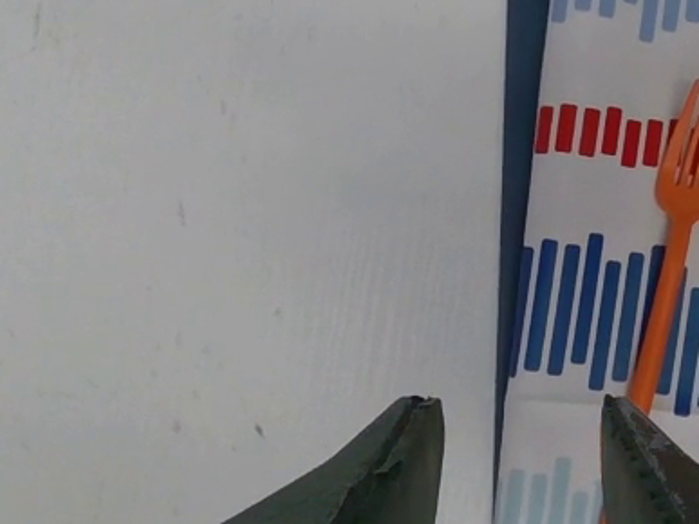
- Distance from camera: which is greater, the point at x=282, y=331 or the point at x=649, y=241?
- the point at x=282, y=331
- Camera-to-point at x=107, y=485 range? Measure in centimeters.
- 34.7 centimeters
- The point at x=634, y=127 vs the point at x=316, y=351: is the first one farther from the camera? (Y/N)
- N
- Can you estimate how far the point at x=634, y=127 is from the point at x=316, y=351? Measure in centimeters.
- 14.8 centimeters
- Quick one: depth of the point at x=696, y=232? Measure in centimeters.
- 26.5 centimeters
